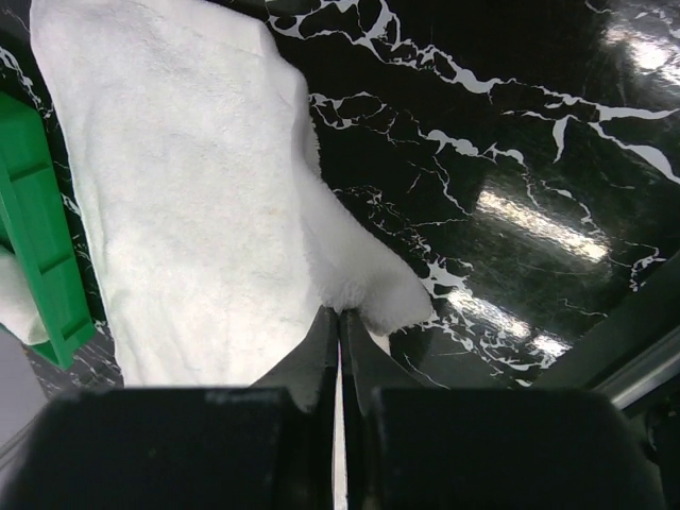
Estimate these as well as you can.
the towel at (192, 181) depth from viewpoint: 33 centimeters
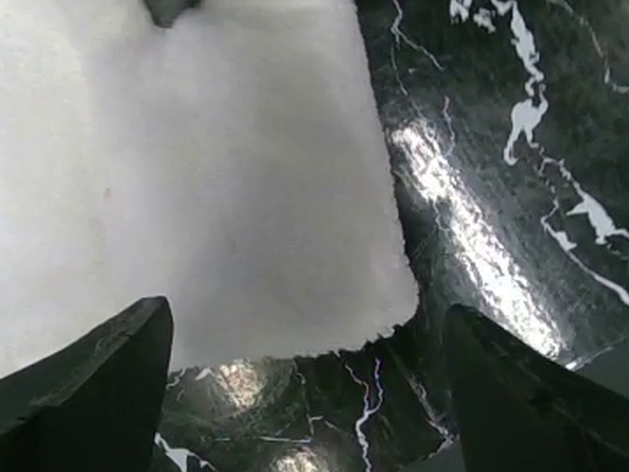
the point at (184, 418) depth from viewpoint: 24 centimeters
